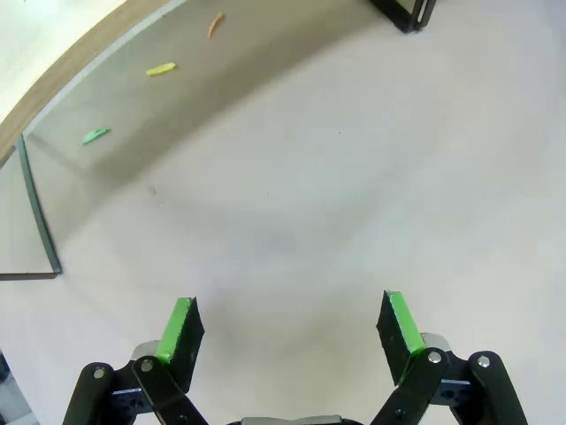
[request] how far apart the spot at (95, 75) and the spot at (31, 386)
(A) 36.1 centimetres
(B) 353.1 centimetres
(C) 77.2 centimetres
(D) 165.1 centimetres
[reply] A
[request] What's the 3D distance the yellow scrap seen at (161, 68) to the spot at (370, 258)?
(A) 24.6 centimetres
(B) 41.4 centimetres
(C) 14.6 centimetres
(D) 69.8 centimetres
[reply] A
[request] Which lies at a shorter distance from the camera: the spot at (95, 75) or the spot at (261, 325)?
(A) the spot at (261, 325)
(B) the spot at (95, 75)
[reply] A
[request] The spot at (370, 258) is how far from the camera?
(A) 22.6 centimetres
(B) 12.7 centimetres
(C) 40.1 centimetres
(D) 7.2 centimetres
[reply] A
